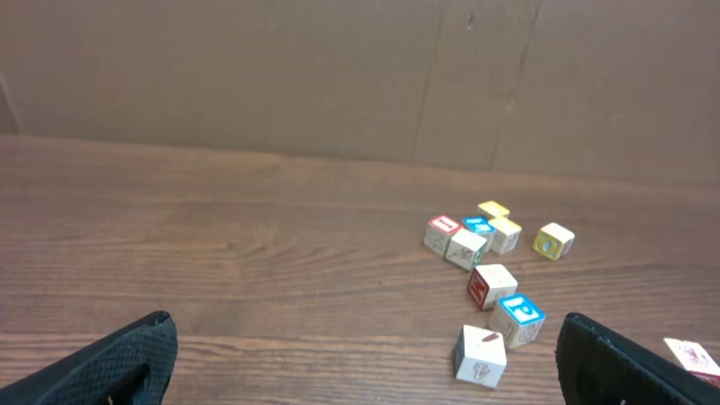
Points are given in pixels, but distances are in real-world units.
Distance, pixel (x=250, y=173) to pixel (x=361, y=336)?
~318 millimetres
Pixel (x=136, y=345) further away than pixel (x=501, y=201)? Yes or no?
No
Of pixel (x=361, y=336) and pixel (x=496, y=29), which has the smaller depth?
Pixel (x=361, y=336)
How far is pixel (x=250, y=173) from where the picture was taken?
~528 millimetres
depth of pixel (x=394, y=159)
~634 millimetres
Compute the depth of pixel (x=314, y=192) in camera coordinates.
~504 millimetres
